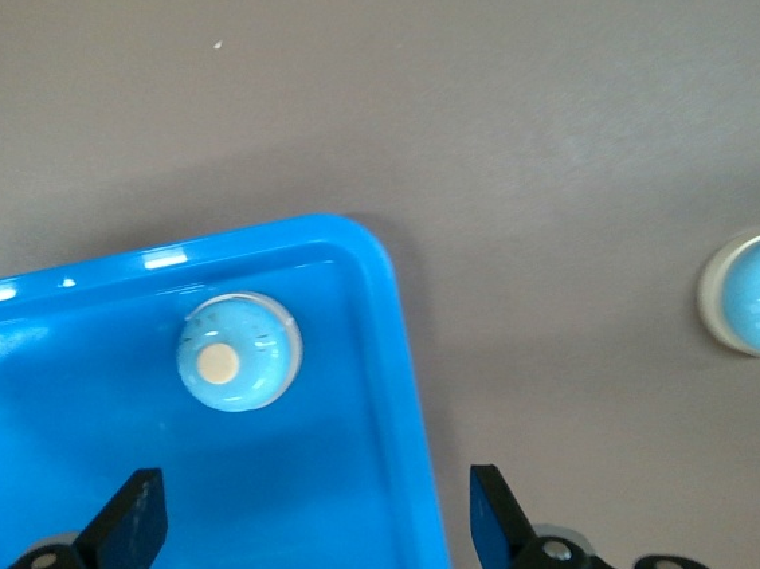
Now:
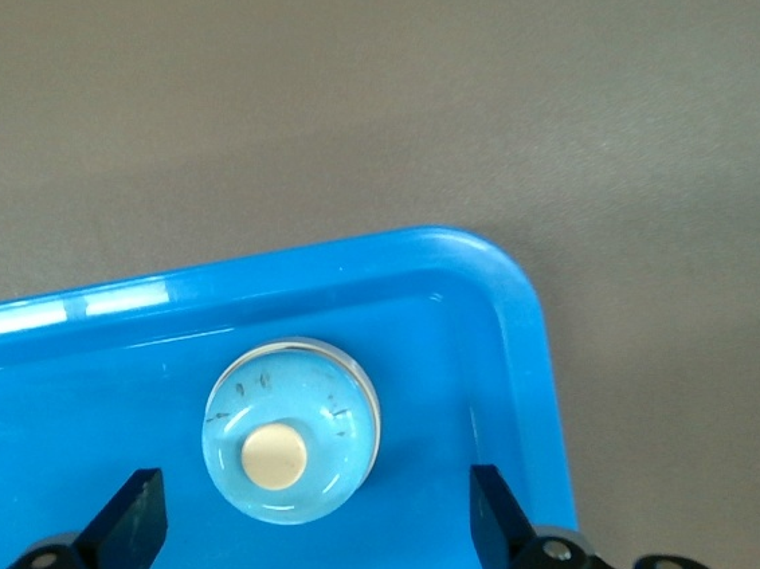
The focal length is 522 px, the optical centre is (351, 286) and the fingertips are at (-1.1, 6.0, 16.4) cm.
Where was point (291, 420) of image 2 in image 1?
[229, 341]
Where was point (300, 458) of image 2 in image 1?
[234, 364]
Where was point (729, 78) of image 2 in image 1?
[540, 103]
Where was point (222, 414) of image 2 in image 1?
[187, 338]
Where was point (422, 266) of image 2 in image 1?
[316, 241]
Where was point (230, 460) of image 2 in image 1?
[190, 366]
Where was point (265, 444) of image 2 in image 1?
[211, 356]
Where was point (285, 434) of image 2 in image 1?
[224, 349]
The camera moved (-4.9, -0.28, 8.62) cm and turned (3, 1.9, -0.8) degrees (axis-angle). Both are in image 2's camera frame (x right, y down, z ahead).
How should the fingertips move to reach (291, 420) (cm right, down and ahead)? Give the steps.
In image 1: (229, 341)
Lens distortion: small
Corrected for the turn = (229, 341) rotated by (-3, -1.9, 0.8) degrees = (209, 368)
Disparity in x = 209 - 291 = -82 px
Pixels from centre = 209 - 351 = -142 px
Depth = (focal length × move right - pixels from centre × move ahead) / disparity = (522 × (-4.9) - (-142) × 8.62) / (-82) = (-2557.8 - (-1224.04)) / (-82) = -1333.76 / (-82) = 16.3 cm
Right of the camera = (x - centre x) × depth / focal length = (291 - 351) × 16.3 / 522 = -1.9 cm
Down from the camera = (y - centre y) × depth / focal length = (420 - 286) × 16.3 / 522 = 4.2 cm
From the fingertips = (right, down, depth) - fingertips = (-1.9, 4.2, 16.3) - (-1.1, 6.0, 16.4) = (-0.8, -1.8, -0.1) cm
If I closed now, would that point be between the fingertips? maybe
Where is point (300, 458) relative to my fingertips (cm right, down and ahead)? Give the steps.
In image 1: (234, 364)
Lens distortion: small
Corrected for the turn = (234, 364) rotated by (-3, -1.9, 0.8) degrees = (213, 391)
Disparity in x = 213 - 300 = -87 px
Pixels from centre = 213 - 351 = -138 px
Depth = (focal length × move right - pixels from centre × move ahead) / disparity = (522 × (-4.9) - (-138) × 8.62) / (-87) = (-2557.8 - (-1189.56)) / (-87) = -1368.24 / (-87) = 15.7 cm
Right of the camera = (x - centre x) × depth / focal length = (300 - 351) × 15.7 / 522 = -1.5 cm
Down from the camera = (y - centre y) × depth / focal length = (458 - 286) × 15.7 / 522 = 5.2 cm
From the fingertips = (right, down, depth) - fingertips = (-1.5, 5.2, 15.7) - (-1.1, 6.0, 16.4) = (-0.4, -0.8, -0.7) cm
If I closed now, would that point be between the fingertips? yes
